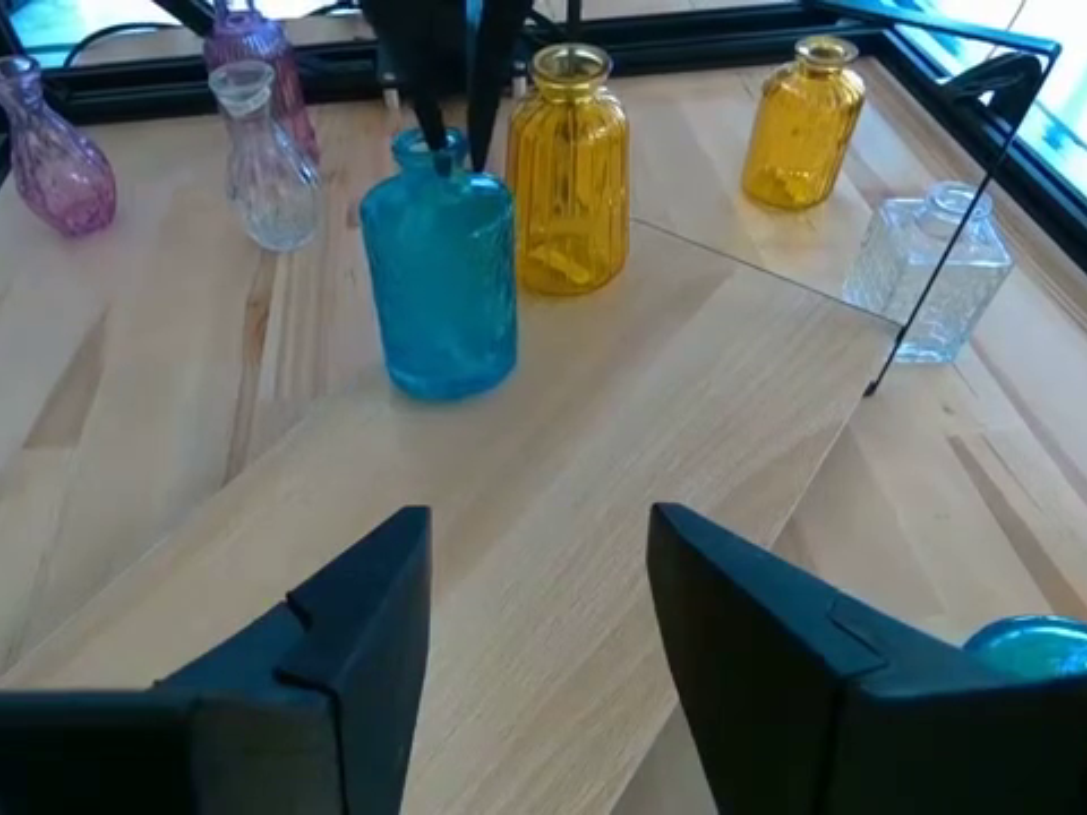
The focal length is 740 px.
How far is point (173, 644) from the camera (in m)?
0.273
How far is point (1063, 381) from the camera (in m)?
0.389
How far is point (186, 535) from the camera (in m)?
0.302
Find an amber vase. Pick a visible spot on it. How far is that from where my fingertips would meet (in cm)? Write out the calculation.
Where the fingertips would meet: at (548, 535), depth: about 10.9 cm
Amber vase: at (569, 168), depth: about 33.4 cm
Ahead = object depth - fingertip depth = 33.4 - 10.9 = 22.5 cm
Right of the fingertips: about 3.2 cm
Down from the fingertips: about -12.7 cm
Distance = sqrt(ahead^2 + right^2 + down^2) = sqrt(22.5^2 + 3.2^2 + (-12.7)^2) = 26.0 cm
